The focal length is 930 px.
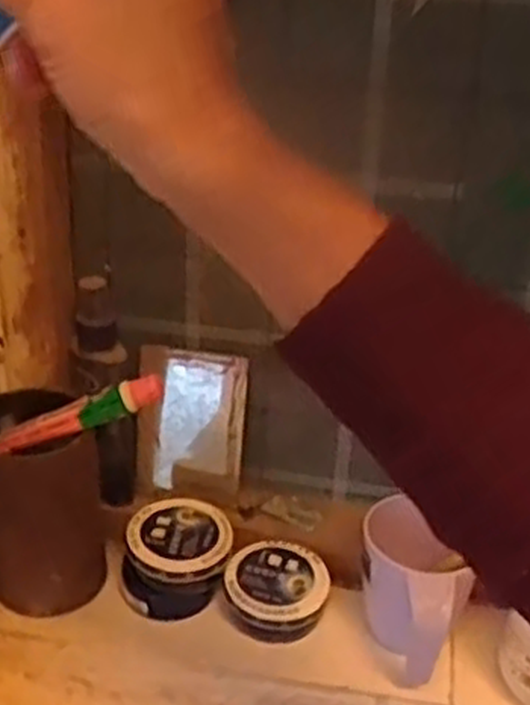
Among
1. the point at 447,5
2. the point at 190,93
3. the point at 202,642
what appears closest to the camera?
the point at 190,93

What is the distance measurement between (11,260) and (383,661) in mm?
368

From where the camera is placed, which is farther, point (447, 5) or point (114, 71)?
point (447, 5)

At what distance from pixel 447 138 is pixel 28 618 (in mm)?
423

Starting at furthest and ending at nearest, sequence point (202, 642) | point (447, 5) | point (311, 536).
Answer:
point (311, 536)
point (202, 642)
point (447, 5)

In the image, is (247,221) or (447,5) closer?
(247,221)

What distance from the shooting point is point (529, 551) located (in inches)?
11.50

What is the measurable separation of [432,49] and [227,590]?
373 mm

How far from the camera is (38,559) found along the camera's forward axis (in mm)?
609

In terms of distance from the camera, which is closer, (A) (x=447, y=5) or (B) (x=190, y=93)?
(B) (x=190, y=93)

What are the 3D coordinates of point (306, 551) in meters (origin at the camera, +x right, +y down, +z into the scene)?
(0.030, 0.143, 0.659)

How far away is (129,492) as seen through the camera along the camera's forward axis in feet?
2.30

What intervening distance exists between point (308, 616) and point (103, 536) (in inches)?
6.31

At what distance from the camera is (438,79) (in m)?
0.57

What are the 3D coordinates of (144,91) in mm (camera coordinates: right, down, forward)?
(-35, -77, 276)

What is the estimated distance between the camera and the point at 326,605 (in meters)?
0.65

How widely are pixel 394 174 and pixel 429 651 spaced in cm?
30.8

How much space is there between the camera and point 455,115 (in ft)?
1.89

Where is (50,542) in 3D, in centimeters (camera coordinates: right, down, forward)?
(-14.3, 12.7, 61.0)

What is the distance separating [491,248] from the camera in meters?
0.61

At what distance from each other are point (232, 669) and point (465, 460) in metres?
0.39

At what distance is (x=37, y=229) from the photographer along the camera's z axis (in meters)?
0.61

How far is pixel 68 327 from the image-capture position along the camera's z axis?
0.65 m
